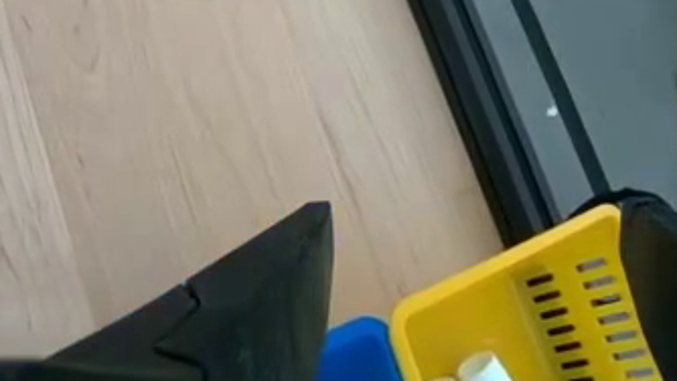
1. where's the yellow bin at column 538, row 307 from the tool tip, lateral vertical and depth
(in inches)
right 1.6, down 4.3, forward 4.9
